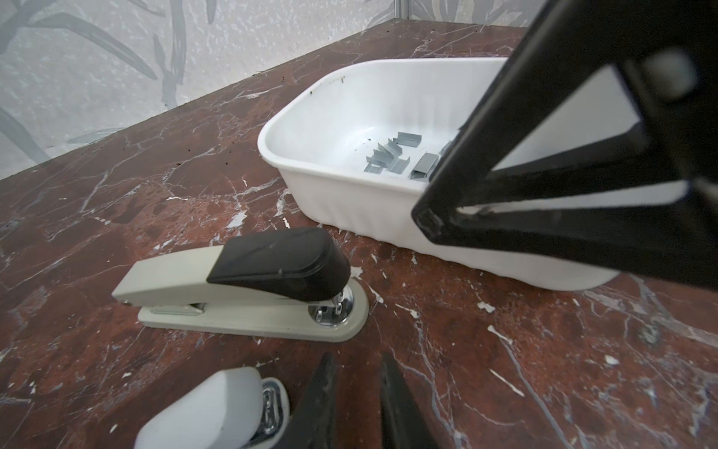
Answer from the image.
Input: does pixel 113,308 sit closer to the lens than pixel 150,238 does
Output: Yes
Input: Roughly how much farther back than pixel 271,271 is pixel 245,206?
Output: 5.0 inches
Input: Depth to pixel 578,178, please.
Output: 3.2 inches
